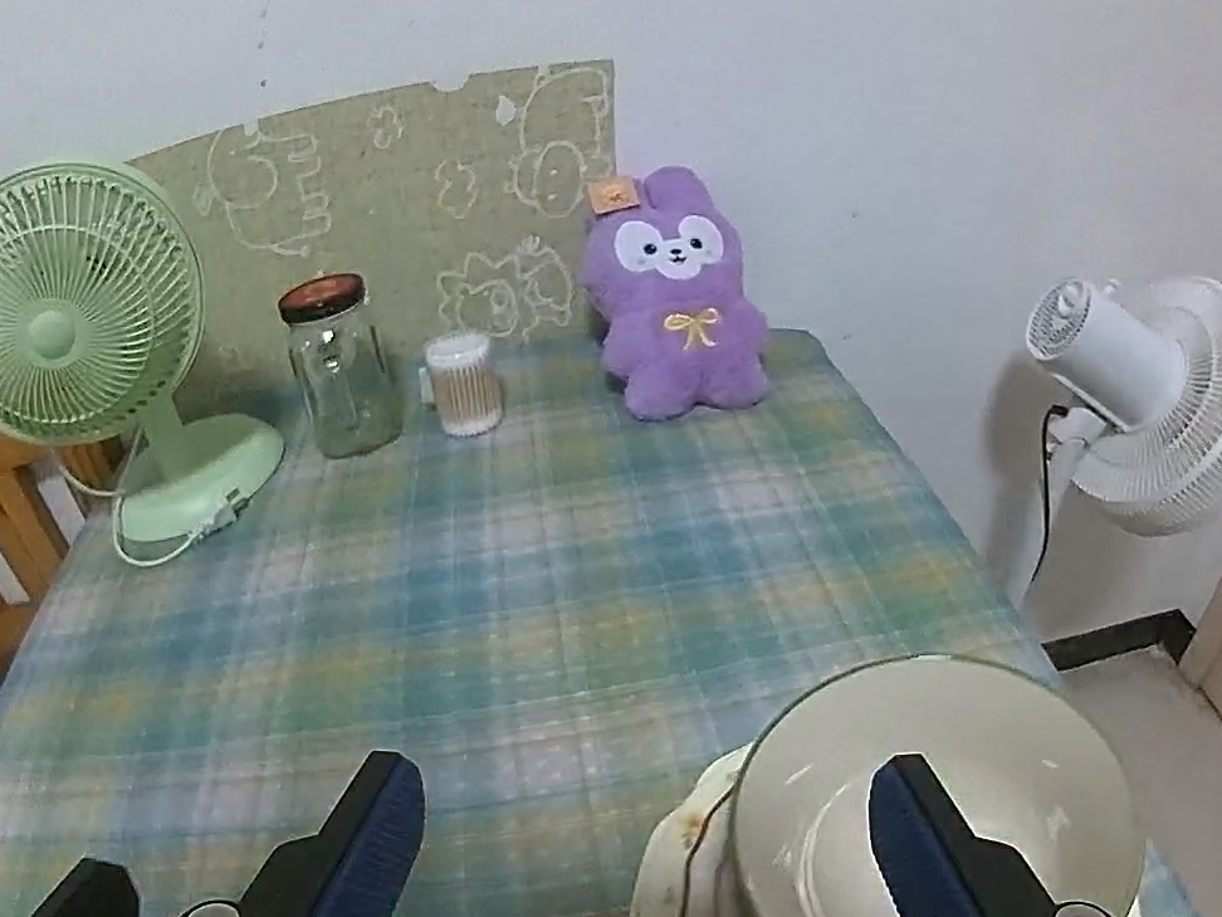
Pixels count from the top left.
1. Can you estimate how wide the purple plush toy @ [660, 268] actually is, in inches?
Somewhere near 4.6in.
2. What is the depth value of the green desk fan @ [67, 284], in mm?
Estimated at 368mm.
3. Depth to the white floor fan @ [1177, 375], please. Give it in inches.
About 24.3in from the camera.
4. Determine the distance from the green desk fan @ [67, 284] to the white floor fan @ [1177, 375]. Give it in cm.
Around 92.6cm.
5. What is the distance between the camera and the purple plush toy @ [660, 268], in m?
Its depth is about 0.587m.
